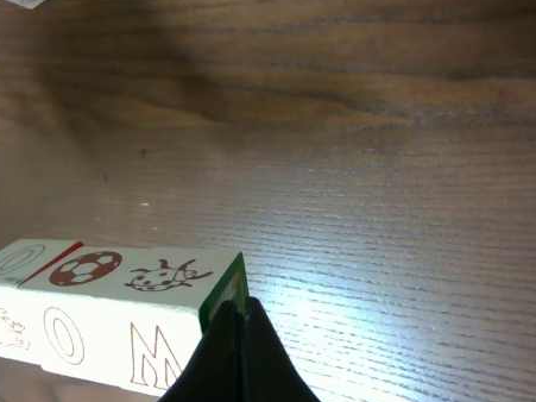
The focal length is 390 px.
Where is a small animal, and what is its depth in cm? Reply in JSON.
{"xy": [159, 280], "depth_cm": 10.3}
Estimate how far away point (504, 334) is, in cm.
17.9
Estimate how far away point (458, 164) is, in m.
0.182
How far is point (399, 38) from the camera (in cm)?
18.7
